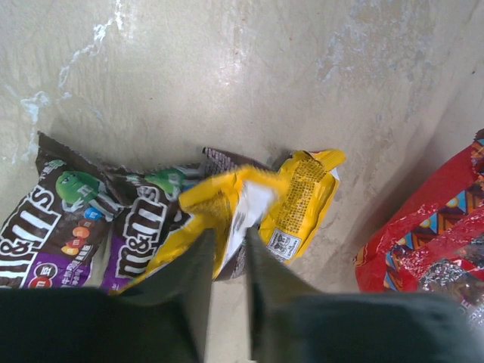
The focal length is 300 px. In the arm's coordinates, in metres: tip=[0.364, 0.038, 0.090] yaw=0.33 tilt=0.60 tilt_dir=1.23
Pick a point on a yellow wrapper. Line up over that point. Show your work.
Yellow wrapper: at (228, 198)
Going straight down, the gripper lands at: (223, 224)
Error right in the image ≈ 0.004 m
Error up in the image ≈ 0.015 m
Image right, in the arm's axes = (cos(yaw), sin(yaw)) = (cos(0.33), sin(0.33)) = (0.946, 0.324)
Image up, in the arm's axes = (-sin(yaw), cos(yaw)) = (-0.324, 0.946)
Move = error right × image right + error up × image up = 0.004 × (0.946, 0.324) + 0.015 × (-0.324, 0.946) = (-0.001, 0.015) m
New position = tip + move = (0.364, 0.038) + (-0.001, 0.015) = (0.363, 0.053) m
Length of the move = √((-0.001)² + 0.015²) = 0.015 m
Lined up to begin with (within 0.02 m)? 0.015 < 0.02, so yes
